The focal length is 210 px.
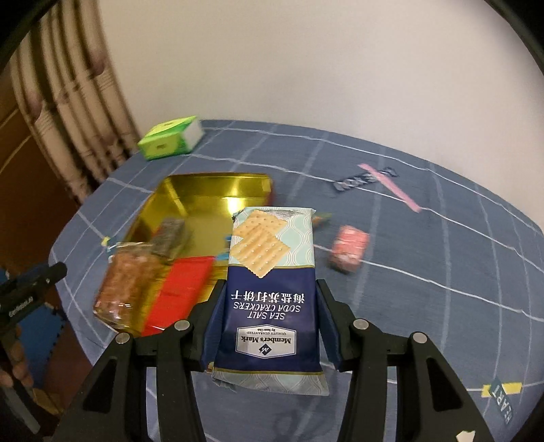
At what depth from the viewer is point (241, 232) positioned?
135mm

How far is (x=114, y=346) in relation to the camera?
5.5 cm

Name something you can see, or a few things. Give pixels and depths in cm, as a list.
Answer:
- green tissue pack [168,141]: 39.6 cm
- dark bar [169,234]: 24.9 cm
- pink candy [348,248]: 21.7 cm
- red packet [185,285]: 19.9 cm
- gold tin [203,189]: 30.8 cm
- small wrapped sweet [321,217]: 26.5 cm

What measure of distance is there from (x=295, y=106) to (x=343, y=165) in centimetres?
19.5

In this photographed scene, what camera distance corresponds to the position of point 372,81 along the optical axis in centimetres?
29.2

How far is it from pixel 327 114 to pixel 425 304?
0.40 m

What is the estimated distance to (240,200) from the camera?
0.31m

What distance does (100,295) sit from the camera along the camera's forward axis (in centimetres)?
16.6

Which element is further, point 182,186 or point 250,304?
point 182,186

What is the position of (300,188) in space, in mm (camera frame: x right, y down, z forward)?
(45, -65, 313)

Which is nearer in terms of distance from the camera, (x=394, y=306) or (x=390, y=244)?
(x=394, y=306)

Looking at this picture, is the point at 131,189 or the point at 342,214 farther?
the point at 131,189

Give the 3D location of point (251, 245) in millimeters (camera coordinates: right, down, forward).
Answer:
(-12, 9, 128)

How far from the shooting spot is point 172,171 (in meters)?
0.38

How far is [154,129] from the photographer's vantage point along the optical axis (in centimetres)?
41.1

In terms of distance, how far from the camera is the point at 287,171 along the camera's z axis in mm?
342

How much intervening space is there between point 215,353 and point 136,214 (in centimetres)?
33.1

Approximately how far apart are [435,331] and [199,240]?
319 millimetres
